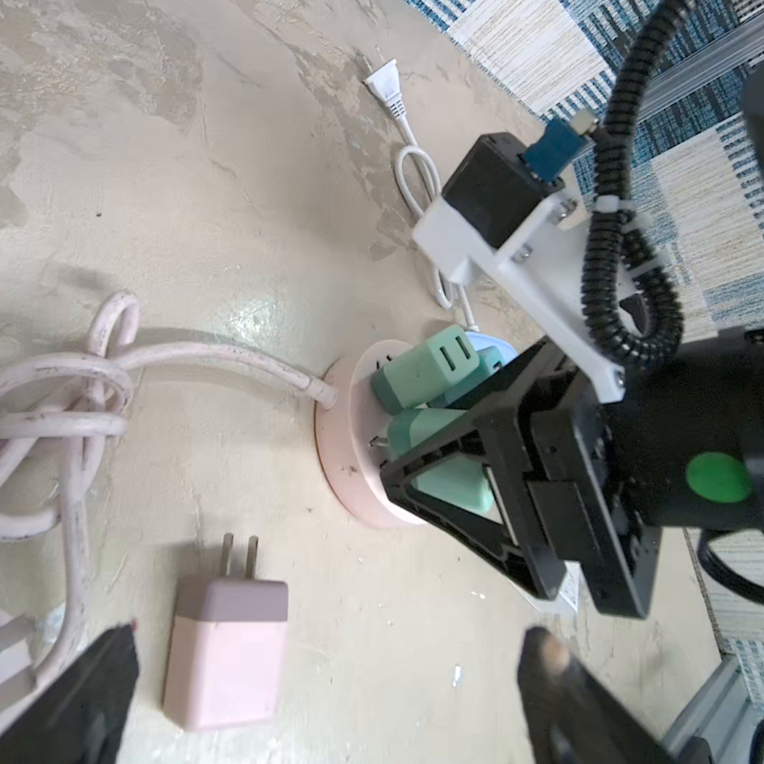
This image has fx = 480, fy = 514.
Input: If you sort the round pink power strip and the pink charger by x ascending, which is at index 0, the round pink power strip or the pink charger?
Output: the pink charger
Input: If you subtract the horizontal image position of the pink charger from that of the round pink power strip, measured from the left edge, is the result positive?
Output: yes
